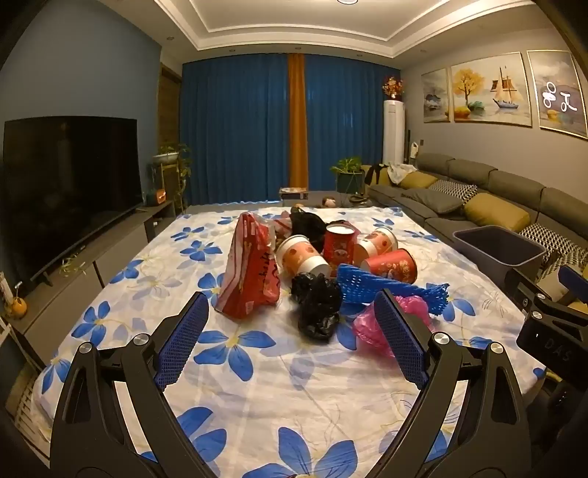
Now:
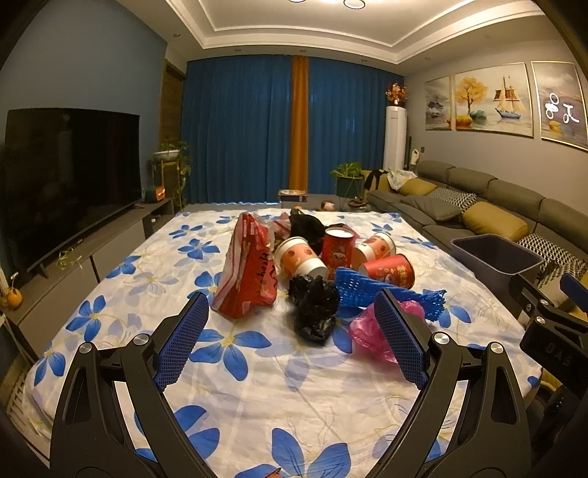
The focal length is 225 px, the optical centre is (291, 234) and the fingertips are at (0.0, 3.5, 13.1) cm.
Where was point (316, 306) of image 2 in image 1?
[319, 303]
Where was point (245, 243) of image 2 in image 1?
[246, 243]
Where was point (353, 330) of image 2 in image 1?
[357, 327]
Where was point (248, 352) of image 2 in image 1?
[253, 352]
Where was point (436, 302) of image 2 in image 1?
[439, 296]
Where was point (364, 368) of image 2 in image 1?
[369, 364]
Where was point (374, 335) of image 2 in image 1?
[378, 332]
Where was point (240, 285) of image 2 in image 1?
[243, 285]
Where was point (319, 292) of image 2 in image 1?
[321, 290]
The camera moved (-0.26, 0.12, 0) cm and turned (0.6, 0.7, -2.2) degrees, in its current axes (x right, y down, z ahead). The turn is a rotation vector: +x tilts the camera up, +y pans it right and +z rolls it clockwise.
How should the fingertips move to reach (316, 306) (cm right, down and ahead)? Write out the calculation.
Match in image 1: (319, 303)
Lens distortion: small
With the camera's turn undone = (319, 303) rotated by (-0.6, -0.7, 2.2) degrees = (314, 306)
Shift in x = 314 - 316 = -2 px, too small to triangulate
Depth by eye ≈ 27.2 cm
Right of the camera ≈ 3.2 cm
Down from the camera ≈ 9.1 cm
From the fingertips = (right, down, depth) - fingertips = (3.2, 9.1, 27.2) - (0.0, 3.5, 13.1) = (3.2, 5.6, 14.1) cm
Would the fingertips close on that exact spot? no
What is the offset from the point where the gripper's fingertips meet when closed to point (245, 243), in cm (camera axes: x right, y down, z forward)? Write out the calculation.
Match in image 1: (246, 243)
Lens distortion: small
With the camera's turn undone = (246, 243) rotated by (-0.6, -0.7, 2.2) degrees = (243, 244)
Shift in x = 243 - 245 = -2 px, too small to triangulate
Depth by eye ≈ 31.2 cm
Right of the camera = (x - centre x) · depth / focal length = (245 - 291) · 31.2 / 225 = -6.4 cm
Down from the camera = (y - centre y) · depth / focal length = (243 - 234) · 31.2 / 225 = 1.2 cm
From the fingertips = (right, down, depth) - fingertips = (-6.4, 1.2, 31.2) - (0.0, 3.5, 13.1) = (-6.4, -2.3, 18.1) cm
Would the fingertips close on that exact spot? no
